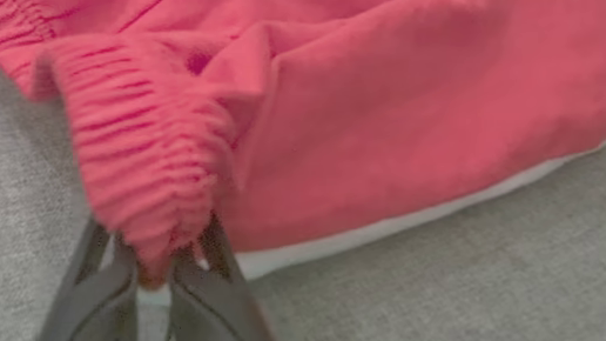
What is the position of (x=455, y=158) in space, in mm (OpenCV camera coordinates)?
(37, -3, 159)

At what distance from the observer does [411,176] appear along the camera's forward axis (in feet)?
0.497

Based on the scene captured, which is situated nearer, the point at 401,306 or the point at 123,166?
the point at 123,166

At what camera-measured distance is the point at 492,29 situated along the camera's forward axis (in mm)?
178

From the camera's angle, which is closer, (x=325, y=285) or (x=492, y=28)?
(x=325, y=285)

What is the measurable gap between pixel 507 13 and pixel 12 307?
0.516 ft

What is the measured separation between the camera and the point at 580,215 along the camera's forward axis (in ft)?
0.604

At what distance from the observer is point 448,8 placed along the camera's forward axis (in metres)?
0.162

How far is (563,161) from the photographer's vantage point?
0.188m

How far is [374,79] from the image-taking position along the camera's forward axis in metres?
0.150

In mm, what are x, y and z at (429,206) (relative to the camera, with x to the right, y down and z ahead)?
(30, 9, 157)

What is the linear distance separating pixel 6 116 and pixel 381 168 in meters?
0.098

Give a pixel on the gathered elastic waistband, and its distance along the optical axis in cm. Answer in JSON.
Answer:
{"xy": [150, 172], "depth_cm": 8.8}

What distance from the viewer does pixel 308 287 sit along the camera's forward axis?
0.454 feet

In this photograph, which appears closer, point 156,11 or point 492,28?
point 156,11

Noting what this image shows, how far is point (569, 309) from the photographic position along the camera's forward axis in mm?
160

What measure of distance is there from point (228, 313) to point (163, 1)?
95mm
